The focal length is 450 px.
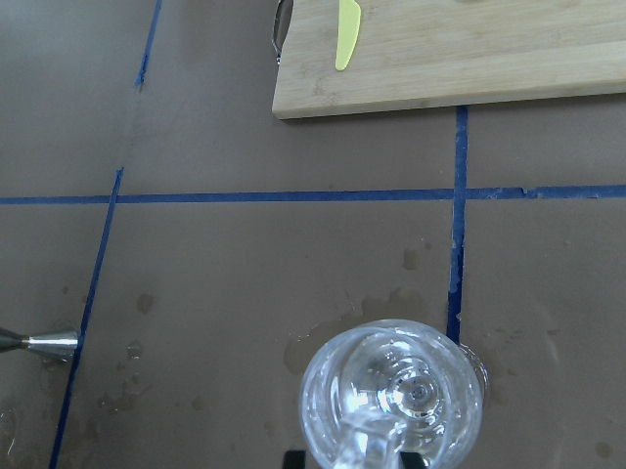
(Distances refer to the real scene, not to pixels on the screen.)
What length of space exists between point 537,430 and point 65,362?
477mm

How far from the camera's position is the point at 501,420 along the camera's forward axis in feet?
1.083

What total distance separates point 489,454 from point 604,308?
0.134m

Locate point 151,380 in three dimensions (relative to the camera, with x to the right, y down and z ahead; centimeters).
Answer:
(-16.5, 14.9, 45.7)

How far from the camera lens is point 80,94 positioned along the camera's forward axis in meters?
0.623

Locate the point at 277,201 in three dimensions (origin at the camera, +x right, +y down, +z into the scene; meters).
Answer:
(-0.037, -0.031, 0.453)

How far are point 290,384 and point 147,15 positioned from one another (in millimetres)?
521

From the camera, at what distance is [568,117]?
0.367 metres

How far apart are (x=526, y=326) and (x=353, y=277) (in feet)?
0.467

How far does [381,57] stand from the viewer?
16.95 inches

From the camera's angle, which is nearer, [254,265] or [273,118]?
[254,265]

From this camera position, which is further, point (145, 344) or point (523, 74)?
point (145, 344)

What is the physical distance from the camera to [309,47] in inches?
18.39

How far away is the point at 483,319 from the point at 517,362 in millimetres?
39

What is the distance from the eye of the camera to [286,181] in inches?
17.96

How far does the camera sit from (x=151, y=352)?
46.6 cm

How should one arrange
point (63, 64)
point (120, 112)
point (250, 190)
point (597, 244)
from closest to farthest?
1. point (597, 244)
2. point (250, 190)
3. point (120, 112)
4. point (63, 64)

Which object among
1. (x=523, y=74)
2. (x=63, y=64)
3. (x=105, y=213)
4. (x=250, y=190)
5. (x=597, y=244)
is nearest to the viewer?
(x=597, y=244)

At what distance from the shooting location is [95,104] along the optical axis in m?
0.606

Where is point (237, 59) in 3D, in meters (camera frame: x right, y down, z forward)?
(-0.089, -0.202, 0.525)

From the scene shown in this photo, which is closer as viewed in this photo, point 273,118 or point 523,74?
point 523,74

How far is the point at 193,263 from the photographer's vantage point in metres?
0.474

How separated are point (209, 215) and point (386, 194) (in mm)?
192
